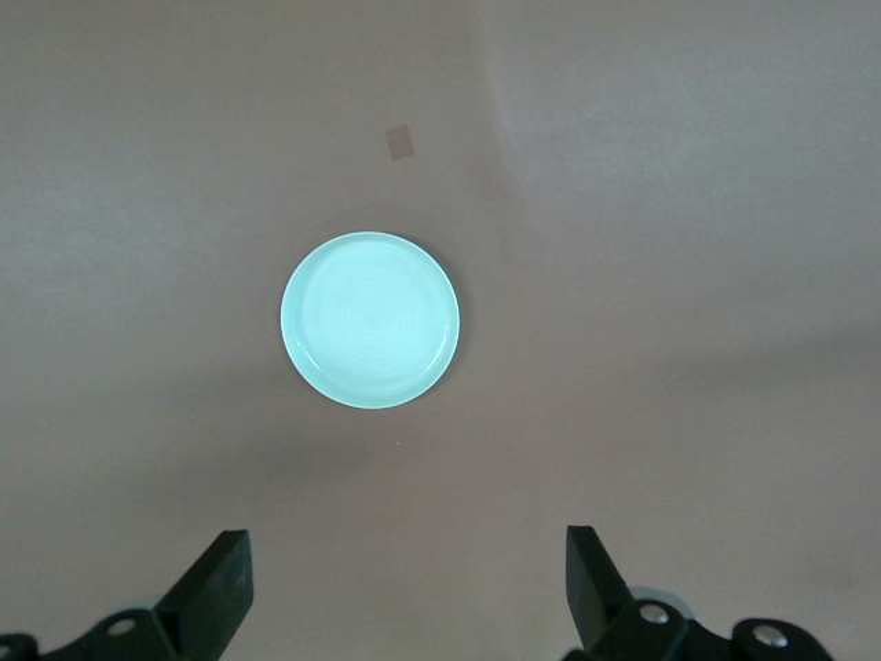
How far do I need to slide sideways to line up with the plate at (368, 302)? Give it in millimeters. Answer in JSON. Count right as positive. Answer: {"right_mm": -71}
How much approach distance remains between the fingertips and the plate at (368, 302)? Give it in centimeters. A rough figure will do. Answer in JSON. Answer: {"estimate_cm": 40}
